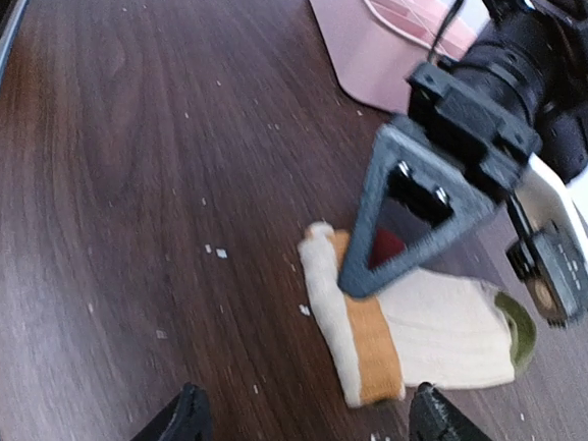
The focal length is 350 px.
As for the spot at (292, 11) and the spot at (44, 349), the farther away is the spot at (292, 11).
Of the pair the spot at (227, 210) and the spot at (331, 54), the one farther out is the spot at (331, 54).
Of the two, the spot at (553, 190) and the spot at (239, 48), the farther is the spot at (239, 48).
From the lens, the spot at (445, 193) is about fourteen centimetres away.
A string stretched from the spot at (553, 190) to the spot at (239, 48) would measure twenty-seven centimetres.
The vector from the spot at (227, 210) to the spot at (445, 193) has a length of eleven centimetres.
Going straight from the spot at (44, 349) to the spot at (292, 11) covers forty-three centimetres.
